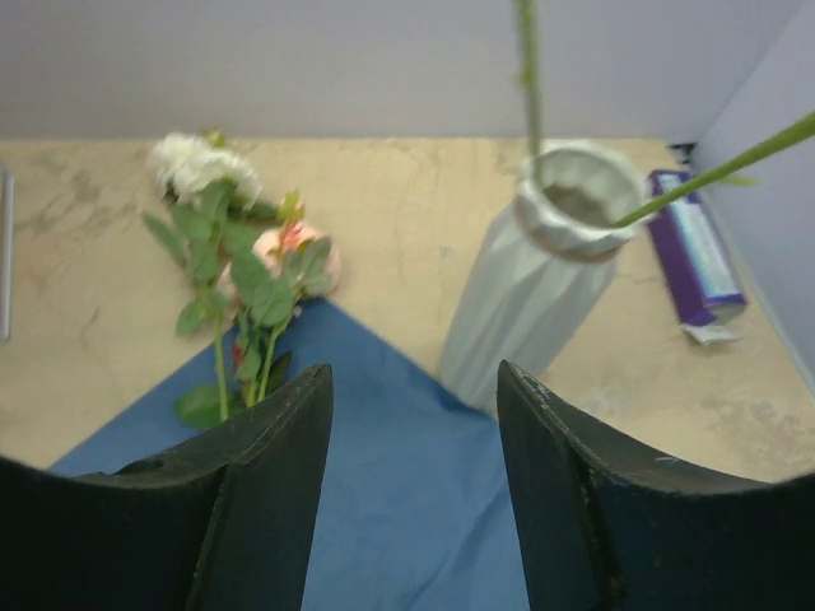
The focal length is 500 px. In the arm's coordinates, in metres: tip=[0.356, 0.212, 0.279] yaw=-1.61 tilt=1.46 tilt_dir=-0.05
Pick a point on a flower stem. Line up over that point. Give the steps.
Flower stem: pixel (701, 181)
Spot straight below the gripper: (379, 534)
Error right in the image ≈ 0.116 m
Error up in the image ≈ 0.087 m
Image right, in the arm's axes = (cos(yaw), sin(yaw)) = (cos(-1.61), sin(-1.61)) = (-0.039, -0.999)
Image up, in the arm's axes = (-sin(yaw), cos(yaw)) = (0.999, -0.039)
Move = error right × image right + error up × image up = 0.116 × (-0.039, -0.999) + 0.087 × (0.999, -0.039) = (0.082, -0.119) m
Goal = tip + move = (0.356, 0.212) + (0.082, -0.119) = (0.438, 0.093) m
Distance to move = √(0.082² + (-0.119)²) = 0.145 m
Lined up to begin with (within 0.02 m)? 0.145 ≥ 0.02, so no
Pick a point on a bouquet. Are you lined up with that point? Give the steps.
Bouquet: pixel (250, 255)
Spot straight below the gripper: (379, 534)
Error right in the image ≈ -0.116 m
Error up in the image ≈ 0.197 m
Image right, in the arm's axes = (cos(yaw), sin(yaw)) = (cos(-1.61), sin(-1.61)) = (-0.039, -0.999)
Image up, in the arm's axes = (-sin(yaw), cos(yaw)) = (0.999, -0.039)
Move = error right × image right + error up × image up = -0.116 × (-0.039, -0.999) + 0.197 × (0.999, -0.039) = (0.201, 0.108) m
Goal = tip + move = (0.356, 0.212) + (0.201, 0.108) = (0.557, 0.320) m
Distance to move = √(0.201² + 0.108²) = 0.228 m
Lined up (within 0.02 m)? 0.228 ≥ 0.02, so no
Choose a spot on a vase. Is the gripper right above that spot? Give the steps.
Vase: pixel (544, 266)
Spot straight below the gripper: (379, 534)
Error right in the image ≈ 0.077 m
Error up in the image ≈ 0.101 m
Image right, in the arm's axes = (cos(yaw), sin(yaw)) = (cos(-1.61), sin(-1.61)) = (-0.039, -0.999)
Image up, in the arm's axes = (-sin(yaw), cos(yaw)) = (0.999, -0.039)
Move = error right × image right + error up × image up = 0.077 × (-0.039, -0.999) + 0.101 × (0.999, -0.039) = (0.098, -0.081) m
Goal = tip + move = (0.356, 0.212) + (0.098, -0.081) = (0.454, 0.131) m
Distance to move = √(0.098² + (-0.081)²) = 0.127 m
Lined up (within 0.02 m)? 0.127 ≥ 0.02, so no
